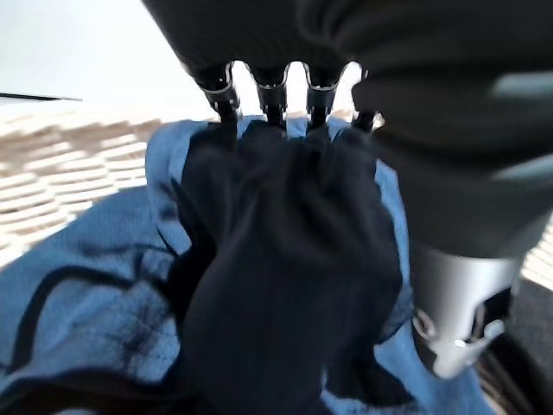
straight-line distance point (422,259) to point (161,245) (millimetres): 102
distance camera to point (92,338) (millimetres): 92
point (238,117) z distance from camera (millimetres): 145
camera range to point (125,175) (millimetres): 155
